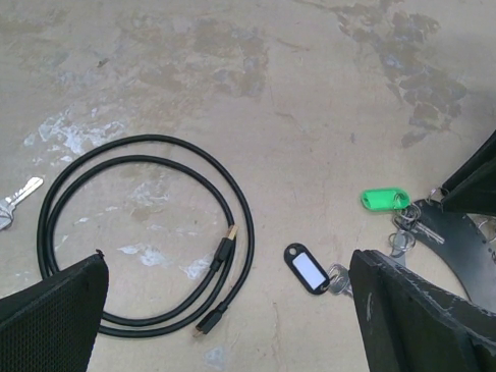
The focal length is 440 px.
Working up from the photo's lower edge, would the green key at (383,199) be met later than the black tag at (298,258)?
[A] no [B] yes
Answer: B
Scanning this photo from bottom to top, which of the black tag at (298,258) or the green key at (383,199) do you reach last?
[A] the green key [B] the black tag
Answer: A
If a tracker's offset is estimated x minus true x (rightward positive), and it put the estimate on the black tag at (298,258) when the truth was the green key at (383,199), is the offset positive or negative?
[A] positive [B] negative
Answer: B
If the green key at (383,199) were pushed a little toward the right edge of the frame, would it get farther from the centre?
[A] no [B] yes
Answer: B
